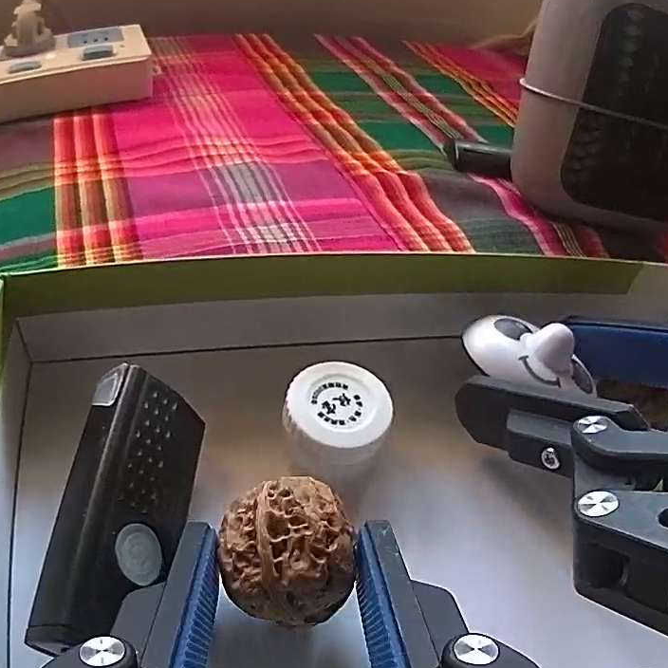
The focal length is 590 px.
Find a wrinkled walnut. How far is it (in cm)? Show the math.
Position in the image: (287, 534)
Opposite edges: (287, 477), (287, 625)
Size in pixels = 625 - 477 = 148 px
True size ≈ 3.0 cm
Depth = focal length * true size / size in pixels = 590 * 3.0 / 148 = 12.0 cm
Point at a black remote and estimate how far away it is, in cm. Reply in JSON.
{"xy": [123, 509], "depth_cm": 11.3}
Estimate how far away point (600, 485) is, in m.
0.10
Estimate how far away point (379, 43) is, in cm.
39.8
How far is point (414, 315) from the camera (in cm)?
17.3
